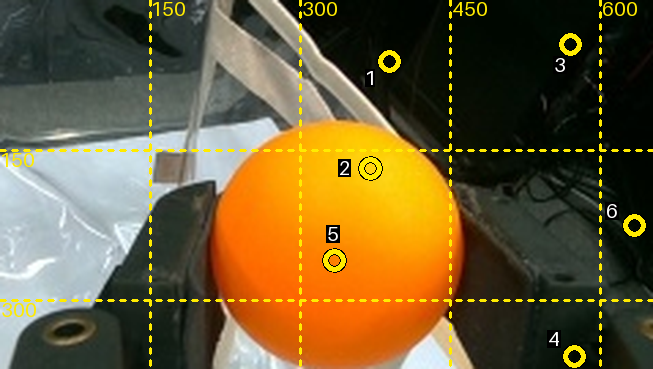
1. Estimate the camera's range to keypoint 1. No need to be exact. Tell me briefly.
I'd estimate 1.5 m.
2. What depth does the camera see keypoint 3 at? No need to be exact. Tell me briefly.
1.4 m.
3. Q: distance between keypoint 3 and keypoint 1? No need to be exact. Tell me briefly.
About 0.4 m, straight-line.
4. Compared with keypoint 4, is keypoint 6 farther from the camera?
yes
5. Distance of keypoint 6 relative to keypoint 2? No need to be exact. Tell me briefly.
Around 1.8 m.
